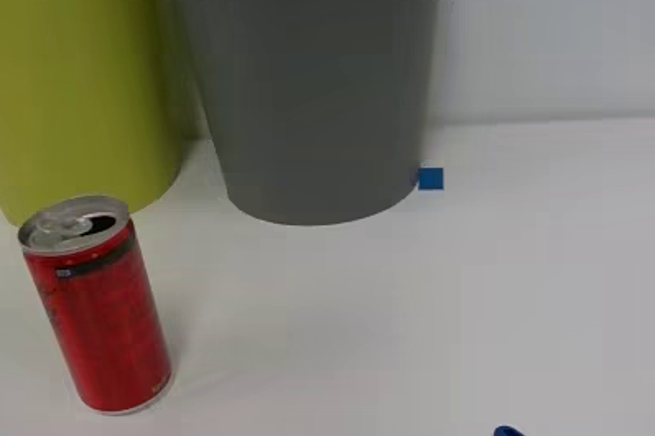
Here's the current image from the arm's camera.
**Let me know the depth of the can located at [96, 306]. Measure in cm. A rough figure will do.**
30

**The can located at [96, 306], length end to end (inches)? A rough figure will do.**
4

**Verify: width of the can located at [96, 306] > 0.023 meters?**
Yes.

